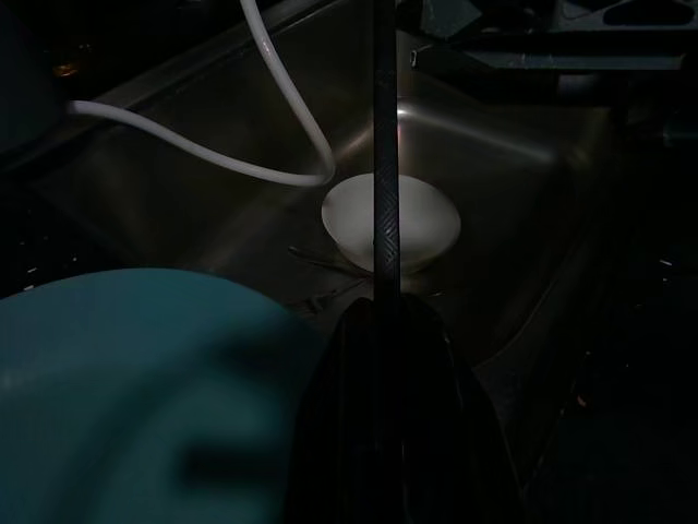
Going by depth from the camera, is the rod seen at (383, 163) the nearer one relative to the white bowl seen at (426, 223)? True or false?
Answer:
true
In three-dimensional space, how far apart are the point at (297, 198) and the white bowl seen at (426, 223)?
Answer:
around 167 mm
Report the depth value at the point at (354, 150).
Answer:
around 603 mm
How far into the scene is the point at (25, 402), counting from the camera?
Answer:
around 159 mm
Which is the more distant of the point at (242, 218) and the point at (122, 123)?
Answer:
the point at (242, 218)
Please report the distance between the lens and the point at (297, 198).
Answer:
around 559 mm
